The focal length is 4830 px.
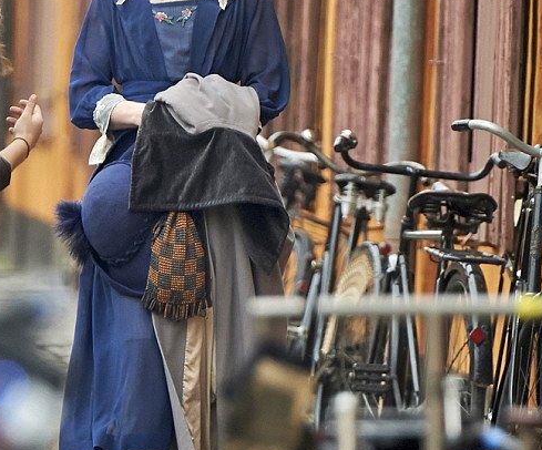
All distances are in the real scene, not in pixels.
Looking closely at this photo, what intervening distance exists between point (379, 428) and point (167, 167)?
21.4 ft

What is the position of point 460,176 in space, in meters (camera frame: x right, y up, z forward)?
(0.66, 0.17, 16.78)

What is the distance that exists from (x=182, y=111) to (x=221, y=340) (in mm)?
749

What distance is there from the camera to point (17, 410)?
287 inches

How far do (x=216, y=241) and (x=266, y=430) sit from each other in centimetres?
692

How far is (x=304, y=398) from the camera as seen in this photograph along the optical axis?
7502mm

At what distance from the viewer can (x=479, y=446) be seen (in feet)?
24.8

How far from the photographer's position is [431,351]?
23.6ft

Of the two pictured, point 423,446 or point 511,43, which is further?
point 511,43

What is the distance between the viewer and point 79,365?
14.6 metres

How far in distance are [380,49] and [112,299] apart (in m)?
7.79

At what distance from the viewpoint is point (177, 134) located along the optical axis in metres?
14.1

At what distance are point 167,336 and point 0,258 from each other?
100.0 feet

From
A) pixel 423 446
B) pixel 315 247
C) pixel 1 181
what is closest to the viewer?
pixel 423 446

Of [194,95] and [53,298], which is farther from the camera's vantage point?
[194,95]

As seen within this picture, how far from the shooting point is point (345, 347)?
744 inches

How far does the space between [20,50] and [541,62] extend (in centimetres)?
2820

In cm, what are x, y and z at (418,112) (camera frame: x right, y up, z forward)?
(62, 48, 2044)

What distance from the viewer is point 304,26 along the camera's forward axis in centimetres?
2596

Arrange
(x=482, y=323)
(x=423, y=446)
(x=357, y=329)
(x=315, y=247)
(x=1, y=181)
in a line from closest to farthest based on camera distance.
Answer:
(x=423, y=446) < (x=1, y=181) < (x=482, y=323) < (x=357, y=329) < (x=315, y=247)

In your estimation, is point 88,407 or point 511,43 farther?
point 511,43

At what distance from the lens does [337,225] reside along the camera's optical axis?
1987 centimetres

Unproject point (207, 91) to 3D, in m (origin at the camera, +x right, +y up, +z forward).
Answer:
(-0.19, 0.39, 14.22)
